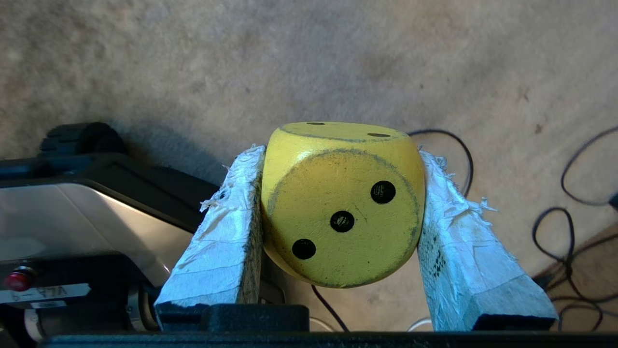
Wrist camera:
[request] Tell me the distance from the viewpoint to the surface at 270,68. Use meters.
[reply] Approx. 0.507 metres.
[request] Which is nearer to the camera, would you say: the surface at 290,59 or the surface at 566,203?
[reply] The surface at 290,59.
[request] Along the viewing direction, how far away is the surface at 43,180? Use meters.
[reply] Approx. 0.310 metres.
